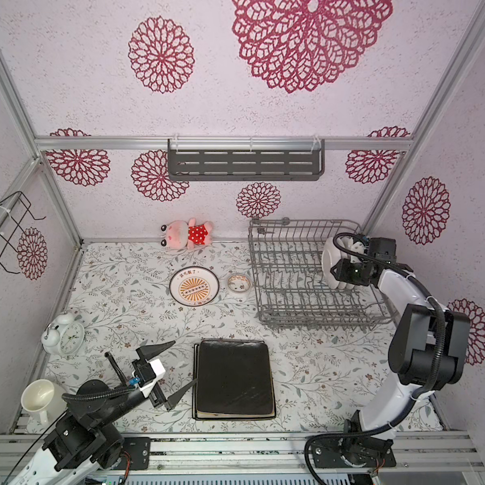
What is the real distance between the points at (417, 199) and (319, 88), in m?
0.48
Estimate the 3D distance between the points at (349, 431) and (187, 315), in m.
0.56
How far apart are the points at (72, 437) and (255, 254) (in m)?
0.84
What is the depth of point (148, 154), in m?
0.99
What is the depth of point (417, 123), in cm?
91.4
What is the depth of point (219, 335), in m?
0.96
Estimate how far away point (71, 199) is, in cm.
111.9
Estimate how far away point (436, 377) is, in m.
0.45
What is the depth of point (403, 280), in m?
0.63
